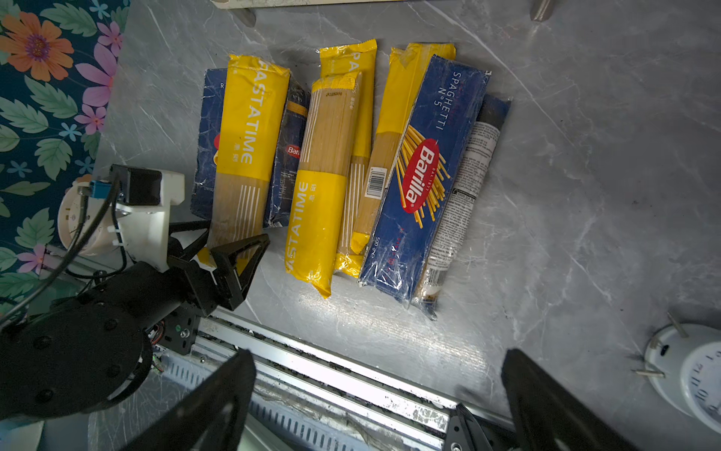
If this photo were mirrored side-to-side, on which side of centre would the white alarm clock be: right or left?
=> left
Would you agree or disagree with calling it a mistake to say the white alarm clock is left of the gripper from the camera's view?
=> agree
